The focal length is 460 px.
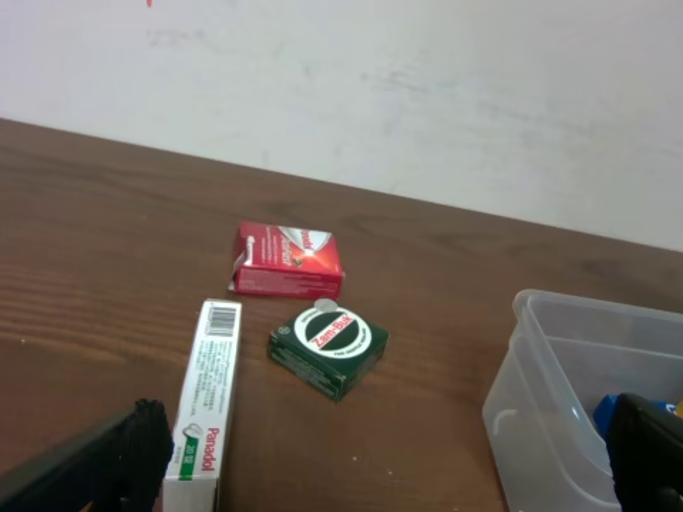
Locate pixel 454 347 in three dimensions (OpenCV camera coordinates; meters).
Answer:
(0.096, 0.078, 0.385)

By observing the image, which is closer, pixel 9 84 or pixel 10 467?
pixel 10 467

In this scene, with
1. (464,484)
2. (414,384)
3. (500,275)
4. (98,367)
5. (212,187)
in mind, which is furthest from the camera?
(212,187)

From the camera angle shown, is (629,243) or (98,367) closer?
(98,367)

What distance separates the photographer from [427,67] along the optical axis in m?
0.537

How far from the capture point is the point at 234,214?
0.498 metres

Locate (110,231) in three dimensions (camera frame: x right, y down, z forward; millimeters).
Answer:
(-206, -22, 430)

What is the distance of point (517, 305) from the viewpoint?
28.2 cm

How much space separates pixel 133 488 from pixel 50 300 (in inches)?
12.15

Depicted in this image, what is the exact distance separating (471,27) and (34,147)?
50.4cm

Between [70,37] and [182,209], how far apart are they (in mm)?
241

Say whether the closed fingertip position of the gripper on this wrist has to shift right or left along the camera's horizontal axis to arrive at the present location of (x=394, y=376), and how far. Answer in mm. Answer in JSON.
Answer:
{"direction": "right", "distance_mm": 34}

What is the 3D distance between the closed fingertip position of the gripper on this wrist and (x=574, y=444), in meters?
0.161

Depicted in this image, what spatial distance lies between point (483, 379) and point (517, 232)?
11.95 inches

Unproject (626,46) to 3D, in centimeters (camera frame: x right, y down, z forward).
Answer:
(33.7, -24.8, 51.7)

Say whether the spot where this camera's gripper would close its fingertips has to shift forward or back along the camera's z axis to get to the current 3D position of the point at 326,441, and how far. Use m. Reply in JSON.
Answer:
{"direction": "forward", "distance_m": 0.192}

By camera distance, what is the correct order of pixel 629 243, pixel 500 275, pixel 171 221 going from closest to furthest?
pixel 171 221 < pixel 500 275 < pixel 629 243

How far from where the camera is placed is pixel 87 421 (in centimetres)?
27.0

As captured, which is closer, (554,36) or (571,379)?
(571,379)

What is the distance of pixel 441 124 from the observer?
57.0cm

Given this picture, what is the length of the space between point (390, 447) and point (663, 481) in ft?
0.769

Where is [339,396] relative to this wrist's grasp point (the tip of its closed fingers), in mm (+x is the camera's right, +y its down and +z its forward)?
(-8, 60, 216)

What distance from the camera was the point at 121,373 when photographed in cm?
30.3

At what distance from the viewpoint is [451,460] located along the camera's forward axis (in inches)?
11.44

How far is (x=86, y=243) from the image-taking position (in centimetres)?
40.8

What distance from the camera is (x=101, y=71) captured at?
549 millimetres

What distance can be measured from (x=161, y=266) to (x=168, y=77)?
0.266 meters
